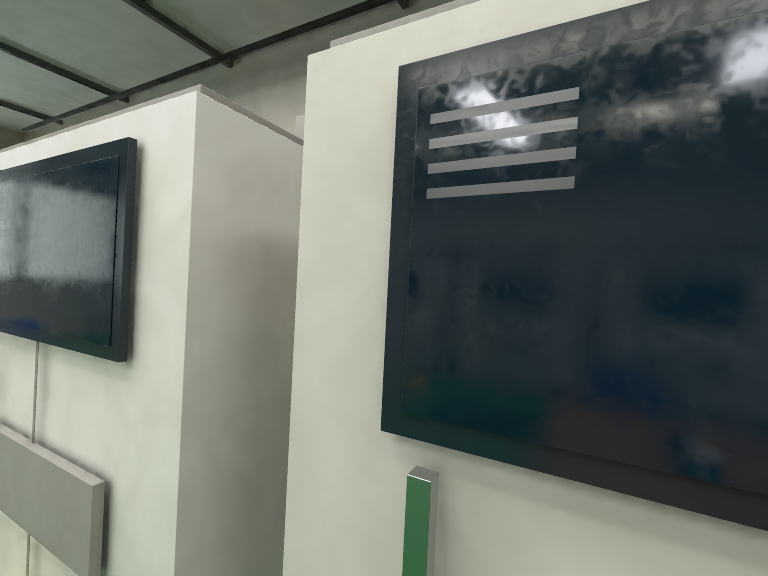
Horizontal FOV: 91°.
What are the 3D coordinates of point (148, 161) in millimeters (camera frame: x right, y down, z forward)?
(-822, -441, 1312)

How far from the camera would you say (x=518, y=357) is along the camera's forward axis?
66.9 centimetres

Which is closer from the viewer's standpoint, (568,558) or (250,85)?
(568,558)

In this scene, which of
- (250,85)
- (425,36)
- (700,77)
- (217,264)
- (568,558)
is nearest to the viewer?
(700,77)

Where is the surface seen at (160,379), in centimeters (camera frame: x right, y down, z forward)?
(-74.6, 30.5, 125.5)

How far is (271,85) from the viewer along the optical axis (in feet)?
16.610

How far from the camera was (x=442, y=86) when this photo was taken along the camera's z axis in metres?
0.747

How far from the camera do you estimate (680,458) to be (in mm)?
557

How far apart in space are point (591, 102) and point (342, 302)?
2.069ft

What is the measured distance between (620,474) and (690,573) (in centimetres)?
18.3

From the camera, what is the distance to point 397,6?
13.683ft

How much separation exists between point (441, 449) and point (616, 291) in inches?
17.93

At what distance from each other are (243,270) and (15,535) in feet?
5.826

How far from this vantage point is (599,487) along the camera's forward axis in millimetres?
611

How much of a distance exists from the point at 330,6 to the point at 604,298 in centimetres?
498.4

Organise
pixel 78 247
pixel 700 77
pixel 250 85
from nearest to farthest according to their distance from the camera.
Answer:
pixel 700 77, pixel 78 247, pixel 250 85

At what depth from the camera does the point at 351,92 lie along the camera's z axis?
2.987 feet

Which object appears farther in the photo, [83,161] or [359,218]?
[83,161]

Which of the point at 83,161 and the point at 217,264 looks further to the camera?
the point at 83,161

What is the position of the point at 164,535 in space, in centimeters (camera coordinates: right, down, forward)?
(-71.7, 80.9, 122.8)

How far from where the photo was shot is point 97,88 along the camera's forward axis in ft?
20.621

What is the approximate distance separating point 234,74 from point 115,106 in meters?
3.200

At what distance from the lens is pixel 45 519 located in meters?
1.501
